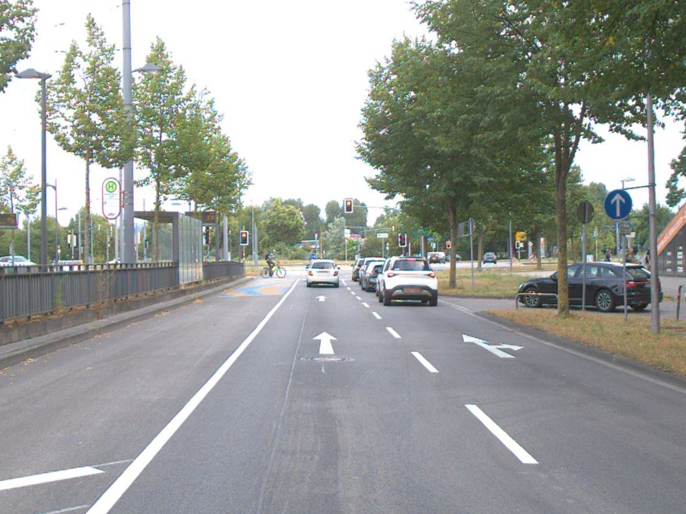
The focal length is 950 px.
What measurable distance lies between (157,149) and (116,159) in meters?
8.51

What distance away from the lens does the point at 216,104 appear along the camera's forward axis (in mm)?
43157

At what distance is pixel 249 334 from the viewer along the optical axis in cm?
1937

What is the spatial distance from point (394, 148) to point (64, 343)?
27727 millimetres

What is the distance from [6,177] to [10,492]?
49.2 metres

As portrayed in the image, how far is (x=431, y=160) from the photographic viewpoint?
139ft

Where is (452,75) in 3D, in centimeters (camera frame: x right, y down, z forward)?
(264, -417, 2281)

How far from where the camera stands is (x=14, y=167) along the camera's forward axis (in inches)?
2073

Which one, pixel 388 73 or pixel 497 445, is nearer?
pixel 497 445

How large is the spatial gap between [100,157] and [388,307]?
10.7 metres

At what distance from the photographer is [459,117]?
22409mm

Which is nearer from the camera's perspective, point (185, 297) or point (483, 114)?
point (483, 114)

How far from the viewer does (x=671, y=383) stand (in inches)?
482

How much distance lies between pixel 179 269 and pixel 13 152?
2294 centimetres

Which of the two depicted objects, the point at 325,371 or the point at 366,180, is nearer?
the point at 325,371

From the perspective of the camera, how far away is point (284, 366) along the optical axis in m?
13.7

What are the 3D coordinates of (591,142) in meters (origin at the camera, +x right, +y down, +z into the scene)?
(6.43, -2.81, 24.48)

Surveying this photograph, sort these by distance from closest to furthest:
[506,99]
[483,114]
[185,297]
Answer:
[506,99]
[483,114]
[185,297]

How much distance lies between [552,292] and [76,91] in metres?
14.0

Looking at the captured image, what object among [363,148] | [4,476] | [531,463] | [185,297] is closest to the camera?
[4,476]

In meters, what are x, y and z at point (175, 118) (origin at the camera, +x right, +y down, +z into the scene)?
(-6.00, -4.74, 34.00)

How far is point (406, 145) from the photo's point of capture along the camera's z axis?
4352 centimetres

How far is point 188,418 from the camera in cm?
908
